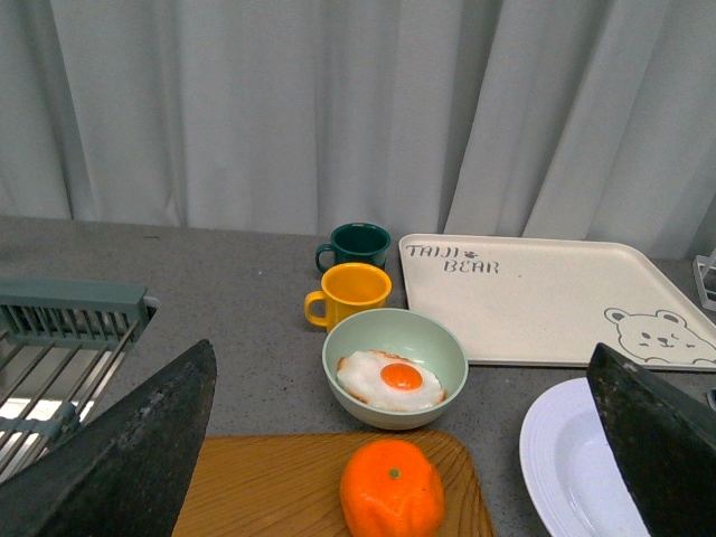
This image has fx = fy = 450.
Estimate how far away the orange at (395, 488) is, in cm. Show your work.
Actual span ≈ 7.0 cm
Endpoints: (340, 488), (442, 488)
Apparent span = 442 − 340 = 102 px
Distance = focal length × actual span ÷ apparent span = 450 × 7.0 ÷ 102 = 30.9 cm
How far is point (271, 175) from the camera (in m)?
0.66
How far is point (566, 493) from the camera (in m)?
0.34
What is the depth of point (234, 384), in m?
0.45
